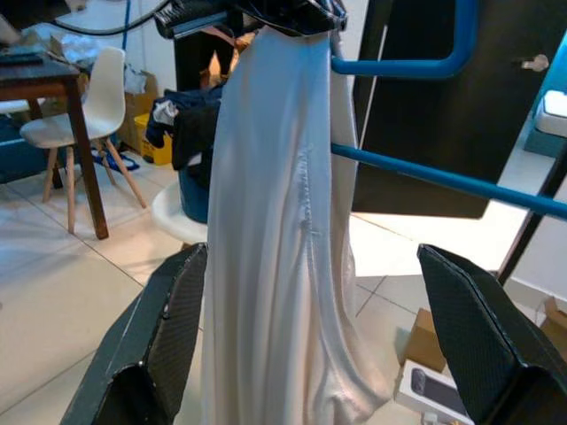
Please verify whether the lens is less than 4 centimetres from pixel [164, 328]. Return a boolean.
False

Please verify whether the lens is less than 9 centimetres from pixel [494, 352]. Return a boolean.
True

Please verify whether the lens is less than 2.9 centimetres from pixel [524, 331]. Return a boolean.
False

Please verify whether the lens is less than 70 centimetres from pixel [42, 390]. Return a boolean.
False

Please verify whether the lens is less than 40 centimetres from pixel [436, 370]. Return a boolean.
False

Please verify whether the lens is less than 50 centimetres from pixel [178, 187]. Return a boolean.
False

